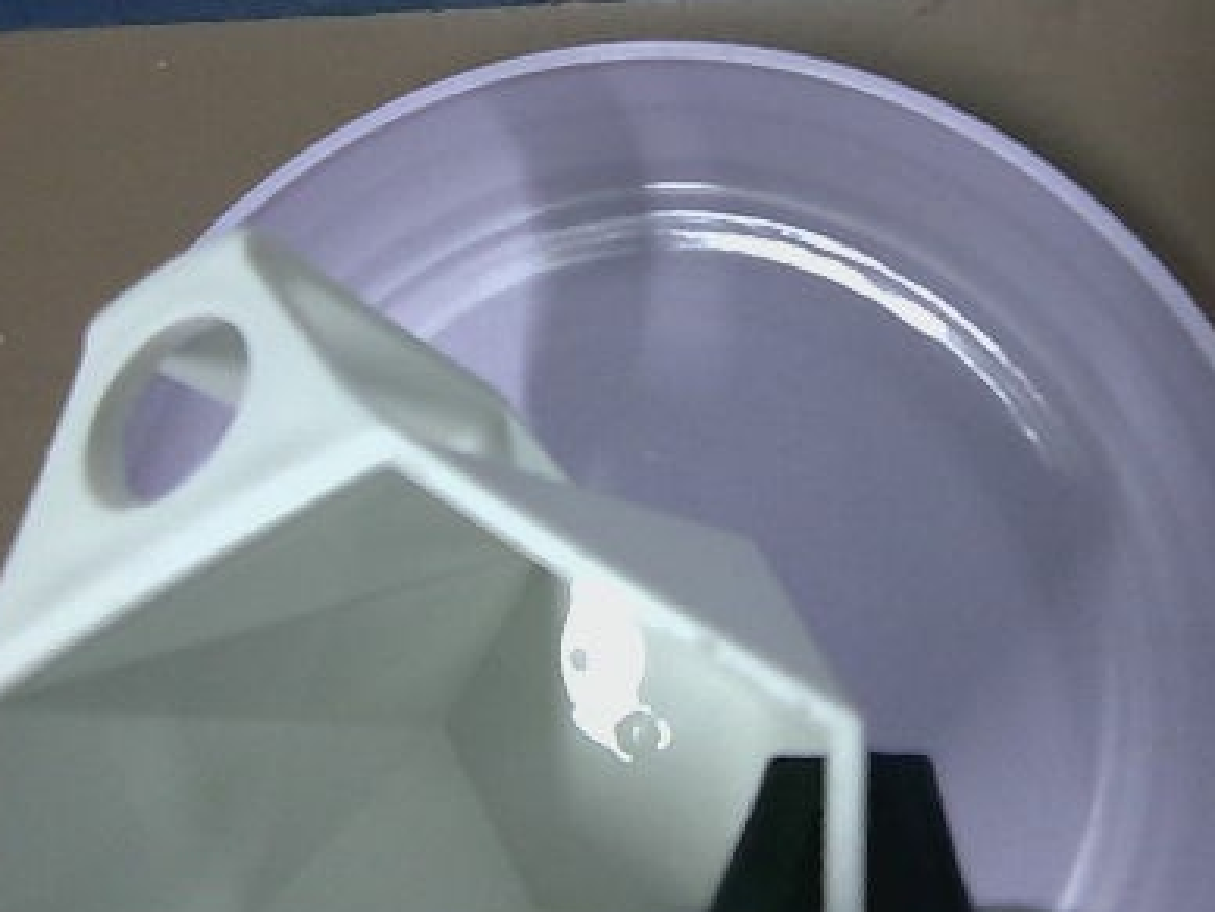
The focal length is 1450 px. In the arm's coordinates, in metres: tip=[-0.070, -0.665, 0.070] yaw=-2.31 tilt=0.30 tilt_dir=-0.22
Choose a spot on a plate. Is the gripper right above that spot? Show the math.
Plate: pixel (784, 302)
Spot straight below the gripper: (881, 742)
Offset right in the image ~ -0.014 m
Offset up in the image ~ 0.069 m
Image right, in the arm's axes = (cos(yaw), sin(yaw)) = (cos(-2.31), sin(-2.31)) = (-0.674, -0.739)
Image up, in the arm's axes = (-sin(yaw), cos(yaw)) = (0.739, -0.674)
Move = offset right * image right + offset up * image up = -0.014 * (-0.674, -0.739) + 0.069 * (0.739, -0.674) = (0.060, -0.036) m
Target = tip + move = (-0.070, -0.665) + (0.060, -0.036) = (-0.010, -0.701) m
Distance to move = sqrt(0.060**2 + (-0.036)**2) = 0.070 m
Lined up (within 0.02 m)? 0.070 >= 0.02, so no
